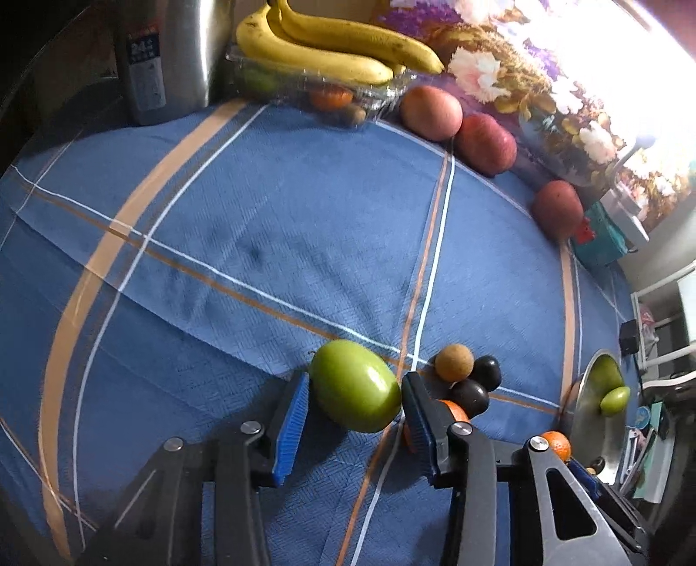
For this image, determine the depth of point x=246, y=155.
I'd estimate 180 mm.

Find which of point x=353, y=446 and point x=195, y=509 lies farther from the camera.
Point x=353, y=446 lies farther out.

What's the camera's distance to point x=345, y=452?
The camera is 139 mm from point x=345, y=452.

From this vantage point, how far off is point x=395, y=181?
214 mm, roughly.

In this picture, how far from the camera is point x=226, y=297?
146 mm, roughly.

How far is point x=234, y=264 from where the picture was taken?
About 153 mm.

